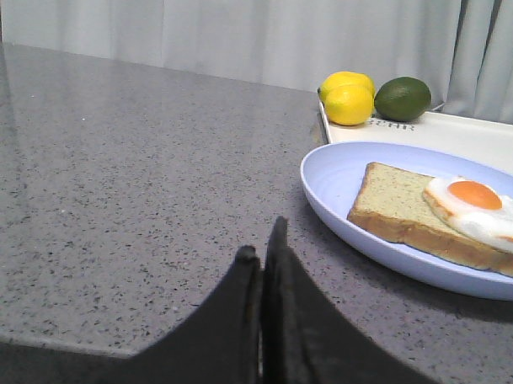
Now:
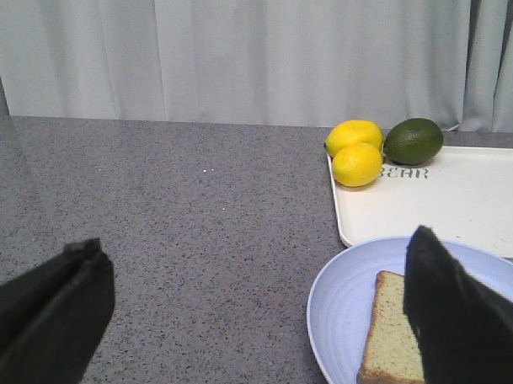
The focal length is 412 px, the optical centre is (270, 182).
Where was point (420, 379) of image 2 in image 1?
[410, 219]
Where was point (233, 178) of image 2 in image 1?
[226, 107]
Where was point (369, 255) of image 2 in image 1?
[360, 154]
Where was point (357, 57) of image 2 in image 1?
[354, 25]
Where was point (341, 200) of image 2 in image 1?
[333, 131]
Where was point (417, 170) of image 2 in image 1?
[404, 125]
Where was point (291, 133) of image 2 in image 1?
[283, 92]
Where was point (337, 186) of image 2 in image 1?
[328, 124]
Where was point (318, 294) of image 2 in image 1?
[311, 166]
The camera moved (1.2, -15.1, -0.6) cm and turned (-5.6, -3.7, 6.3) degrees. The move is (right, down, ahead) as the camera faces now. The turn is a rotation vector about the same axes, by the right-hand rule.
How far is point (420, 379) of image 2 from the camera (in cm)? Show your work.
Same point in image 1: (410, 219)
Lens distortion: small
Corrected for the turn = (410, 219) rotated by (5.6, 3.7, -6.3) degrees = (441, 162)
Disparity in y = 162 − 379 = -217 px
Pixels from centre = 162 − 182 = -20 px
Depth = (focal length × move down − pixels from centre × move ahead) / disparity = (412 × (-15.1) − (-20) × (-0.6)) / (-217) = (-6221.2 − 12) / (-217) = -6233.2 / (-217) = 28.7 cm
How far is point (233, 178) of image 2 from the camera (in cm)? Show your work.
Same point in image 1: (226, 107)
Lens distortion: small
Corrected for the turn = (226, 107) rotated by (5.6, 3.7, -6.3) degrees = (242, 69)
Disparity in y = 69 − 178 = -109 px
Pixels from centre = 69 − 182 = -113 px
Depth = (focal length × move down − pixels from centre × move ahead) / disparity = (412 × (-15.1) − (-113) × (-0.6)) / (-109) = (-6221.2 − 67.8) / (-109) = -6289 / (-109) = 57.7 cm
